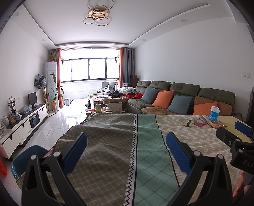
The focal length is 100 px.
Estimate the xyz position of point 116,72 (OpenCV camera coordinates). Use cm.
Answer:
(-58.1, -177.7, 493.7)

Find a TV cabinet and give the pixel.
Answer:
(23, 125)

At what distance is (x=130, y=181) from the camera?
138 millimetres

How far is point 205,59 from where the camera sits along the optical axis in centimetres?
121.8

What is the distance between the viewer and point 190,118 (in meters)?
0.405

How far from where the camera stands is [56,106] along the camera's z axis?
256.4cm

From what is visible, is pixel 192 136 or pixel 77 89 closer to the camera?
pixel 192 136

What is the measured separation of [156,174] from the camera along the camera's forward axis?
15.1 cm

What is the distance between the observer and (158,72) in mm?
2573

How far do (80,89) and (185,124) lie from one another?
15.707 feet

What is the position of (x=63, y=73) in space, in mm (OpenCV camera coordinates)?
(-3192, -1561, 3879)

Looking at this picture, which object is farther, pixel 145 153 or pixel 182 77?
pixel 182 77

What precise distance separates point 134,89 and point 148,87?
0.807 m

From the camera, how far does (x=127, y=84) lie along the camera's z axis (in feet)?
11.713

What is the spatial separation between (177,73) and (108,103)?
5.481ft

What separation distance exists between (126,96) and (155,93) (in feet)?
2.864

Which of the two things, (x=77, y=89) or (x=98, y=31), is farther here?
(x=77, y=89)

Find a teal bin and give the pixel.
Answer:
[26,160]

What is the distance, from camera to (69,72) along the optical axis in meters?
4.018
